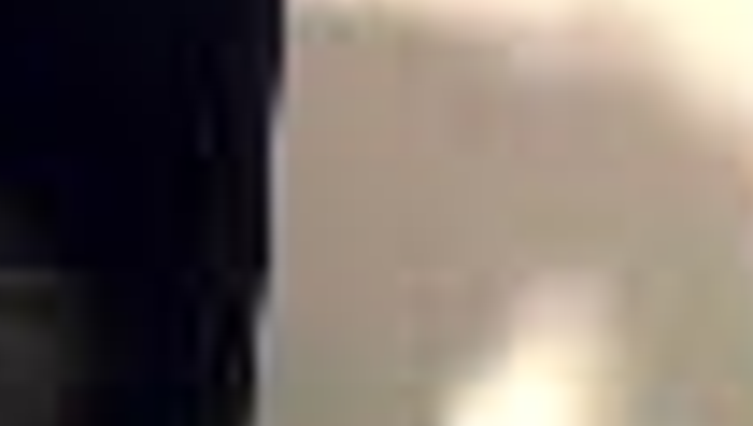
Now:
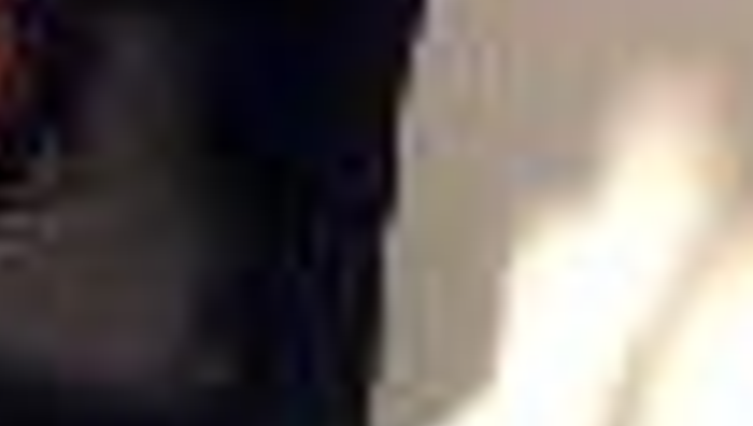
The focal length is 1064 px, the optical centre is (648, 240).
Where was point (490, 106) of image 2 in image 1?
[403, 364]
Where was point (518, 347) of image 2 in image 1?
out of view
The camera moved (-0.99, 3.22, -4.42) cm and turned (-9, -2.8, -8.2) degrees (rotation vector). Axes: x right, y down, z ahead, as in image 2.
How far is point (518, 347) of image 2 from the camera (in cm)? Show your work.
Match in image 1: out of view, so can't triangulate
Depth by eye ≈ 50.0 cm
